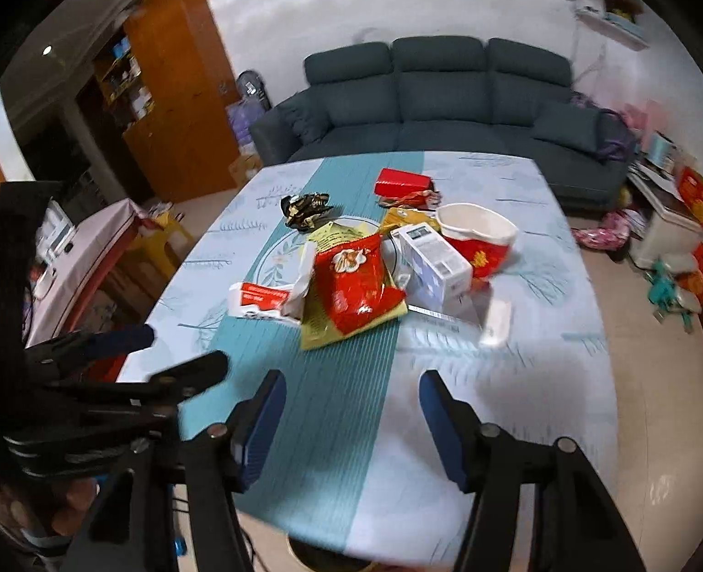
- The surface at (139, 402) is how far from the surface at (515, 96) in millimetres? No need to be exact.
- 1878mm.
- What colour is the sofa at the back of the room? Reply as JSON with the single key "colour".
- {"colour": "dark grey-green"}
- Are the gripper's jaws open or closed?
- Open
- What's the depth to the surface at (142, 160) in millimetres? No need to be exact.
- 2028mm.
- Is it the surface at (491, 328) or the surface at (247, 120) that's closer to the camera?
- The surface at (491, 328).
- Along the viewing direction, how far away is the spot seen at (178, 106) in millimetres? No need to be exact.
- 1573mm.
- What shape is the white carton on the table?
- A rectangular box
